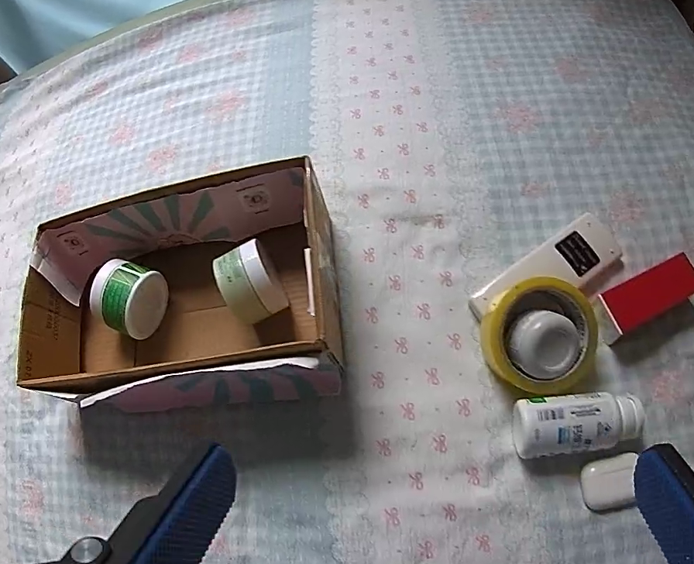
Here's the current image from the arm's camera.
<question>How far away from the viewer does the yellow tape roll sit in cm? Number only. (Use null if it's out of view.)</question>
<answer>35.5</answer>
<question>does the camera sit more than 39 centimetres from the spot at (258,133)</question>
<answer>yes</answer>
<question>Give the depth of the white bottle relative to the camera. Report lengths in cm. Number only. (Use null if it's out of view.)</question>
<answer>32.9</answer>
